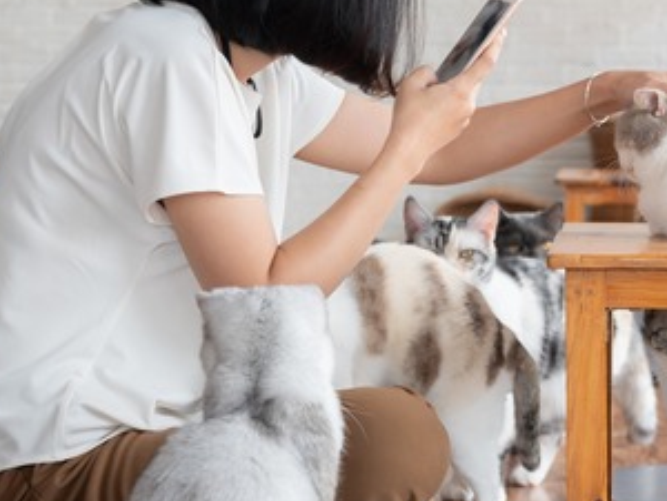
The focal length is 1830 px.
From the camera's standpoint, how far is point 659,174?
2674 mm

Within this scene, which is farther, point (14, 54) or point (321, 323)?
point (14, 54)

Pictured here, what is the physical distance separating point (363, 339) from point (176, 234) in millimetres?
707

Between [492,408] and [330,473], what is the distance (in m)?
0.72

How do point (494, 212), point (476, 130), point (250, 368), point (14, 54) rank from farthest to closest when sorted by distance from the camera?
1. point (14, 54)
2. point (494, 212)
3. point (476, 130)
4. point (250, 368)

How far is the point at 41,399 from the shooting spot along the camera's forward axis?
237 centimetres

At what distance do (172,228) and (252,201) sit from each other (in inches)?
4.9

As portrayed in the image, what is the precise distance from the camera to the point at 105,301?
238cm

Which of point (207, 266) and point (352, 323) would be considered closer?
point (207, 266)

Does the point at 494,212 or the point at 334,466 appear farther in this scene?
the point at 494,212

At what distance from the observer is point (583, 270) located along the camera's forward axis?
2.38m

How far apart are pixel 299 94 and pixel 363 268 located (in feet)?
1.18

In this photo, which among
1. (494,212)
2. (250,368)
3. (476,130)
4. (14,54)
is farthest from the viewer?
(14,54)

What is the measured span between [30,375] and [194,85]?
44 cm

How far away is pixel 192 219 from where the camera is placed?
224 centimetres

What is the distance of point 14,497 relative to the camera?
8.08 feet

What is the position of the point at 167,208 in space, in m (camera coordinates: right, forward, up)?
(-0.20, 2.26, 0.05)

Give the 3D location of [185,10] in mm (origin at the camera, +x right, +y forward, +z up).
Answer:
(-187, 2354, 305)

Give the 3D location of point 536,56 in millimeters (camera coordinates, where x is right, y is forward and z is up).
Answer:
(832, 7471, 792)

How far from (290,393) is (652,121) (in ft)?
2.69

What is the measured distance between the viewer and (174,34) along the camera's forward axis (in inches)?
89.8

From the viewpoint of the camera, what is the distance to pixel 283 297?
215 cm

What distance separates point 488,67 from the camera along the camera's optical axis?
2370mm
